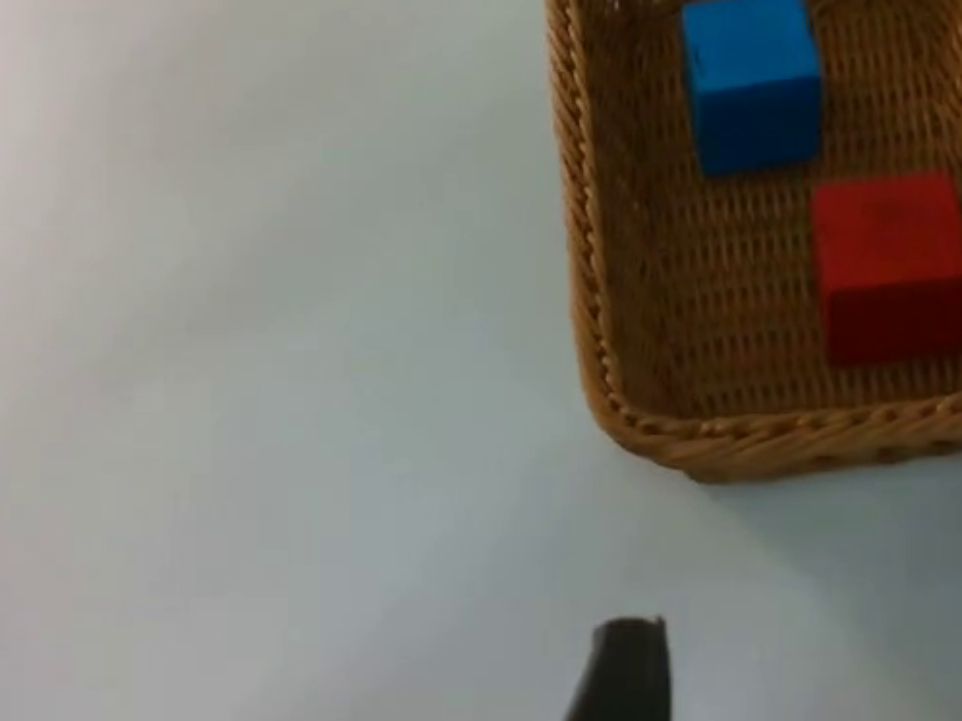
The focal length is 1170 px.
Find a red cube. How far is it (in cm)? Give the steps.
Location: (895, 271)
Endpoints: (884, 179), (905, 357)
Span in the image = √((905 − 884)² + (357 − 179)²) = 179 px
True span ≈ 6.6 cm
Depth = focal length × true span ÷ span in the image = 1170 × 6.6 ÷ 179 = 43.1 cm
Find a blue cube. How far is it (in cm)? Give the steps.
Location: (754, 58)
Endpoints: (688, 89), (819, 72)
Span in the image = √((819 − 688)² + (89 − 72)²) = 132 px
True span ≈ 5.1 cm
Depth = focal length × true span ÷ span in the image = 1170 × 5.1 ÷ 132 = 45.2 cm
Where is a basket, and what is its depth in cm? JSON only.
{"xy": [706, 374], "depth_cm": 45.5}
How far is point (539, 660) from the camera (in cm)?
41.2
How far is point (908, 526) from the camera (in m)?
0.424
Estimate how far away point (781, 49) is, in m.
0.469
